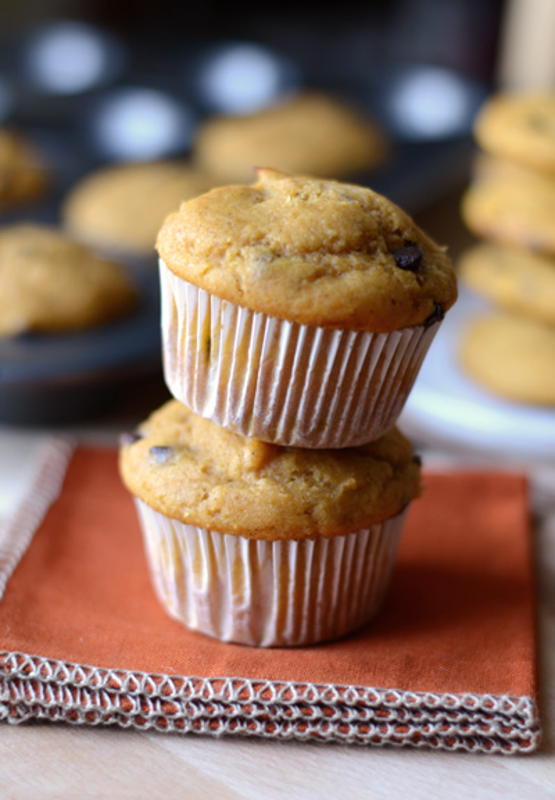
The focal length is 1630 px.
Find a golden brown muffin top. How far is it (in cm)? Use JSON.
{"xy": [264, 478], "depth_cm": 36.6}
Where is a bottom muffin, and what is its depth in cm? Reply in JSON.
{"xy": [265, 528], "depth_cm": 36.1}
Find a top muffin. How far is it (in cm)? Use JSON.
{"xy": [310, 253], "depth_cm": 35.2}
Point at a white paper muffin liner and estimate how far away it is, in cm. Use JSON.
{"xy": [285, 370], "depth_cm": 35.6}
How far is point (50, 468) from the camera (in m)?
0.460
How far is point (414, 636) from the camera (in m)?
0.384
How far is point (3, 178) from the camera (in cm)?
63.1
